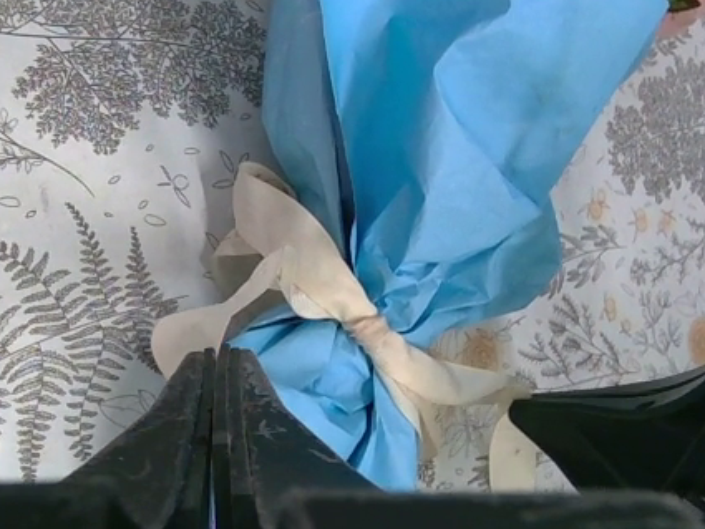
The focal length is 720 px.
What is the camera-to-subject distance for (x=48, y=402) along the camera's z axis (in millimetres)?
254

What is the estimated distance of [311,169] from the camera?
26.5 cm

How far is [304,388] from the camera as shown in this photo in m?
0.247

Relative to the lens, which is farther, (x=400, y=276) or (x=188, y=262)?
(x=188, y=262)

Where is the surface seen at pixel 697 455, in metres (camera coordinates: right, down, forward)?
(0.125, 0.070, 0.284)

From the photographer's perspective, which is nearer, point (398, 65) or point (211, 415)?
point (211, 415)

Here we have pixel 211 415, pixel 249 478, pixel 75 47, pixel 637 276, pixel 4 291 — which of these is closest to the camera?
pixel 249 478

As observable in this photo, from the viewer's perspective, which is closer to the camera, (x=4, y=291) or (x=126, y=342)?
(x=4, y=291)

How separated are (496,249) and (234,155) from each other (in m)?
0.119

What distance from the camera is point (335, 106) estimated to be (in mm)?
244

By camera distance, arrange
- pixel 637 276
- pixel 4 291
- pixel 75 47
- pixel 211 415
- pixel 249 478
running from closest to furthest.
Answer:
1. pixel 249 478
2. pixel 211 415
3. pixel 4 291
4. pixel 75 47
5. pixel 637 276

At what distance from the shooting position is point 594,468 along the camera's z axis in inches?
13.10

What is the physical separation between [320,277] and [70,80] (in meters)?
0.128

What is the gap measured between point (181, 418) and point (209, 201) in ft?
0.711

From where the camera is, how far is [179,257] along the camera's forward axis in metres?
0.293

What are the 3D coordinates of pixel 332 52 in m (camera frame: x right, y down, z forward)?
(-0.008, -0.071, 0.240)

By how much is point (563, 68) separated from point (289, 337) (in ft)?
0.451

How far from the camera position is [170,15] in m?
0.300

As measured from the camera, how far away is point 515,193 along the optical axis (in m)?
0.272

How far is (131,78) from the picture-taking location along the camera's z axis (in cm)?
28.6

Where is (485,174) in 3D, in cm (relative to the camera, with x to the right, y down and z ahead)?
(4.4, -3.1, 25.9)
